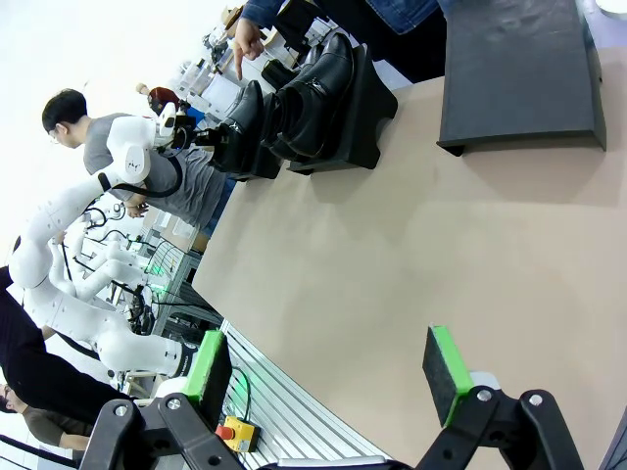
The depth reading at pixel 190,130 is 89 cm.
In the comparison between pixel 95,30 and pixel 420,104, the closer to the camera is pixel 420,104.
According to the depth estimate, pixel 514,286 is 34 cm from the camera.
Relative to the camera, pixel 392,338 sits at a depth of 44 cm.
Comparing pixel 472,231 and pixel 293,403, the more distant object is pixel 293,403.
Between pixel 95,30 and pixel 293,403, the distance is 367 cm.
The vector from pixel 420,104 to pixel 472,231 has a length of 30 cm.
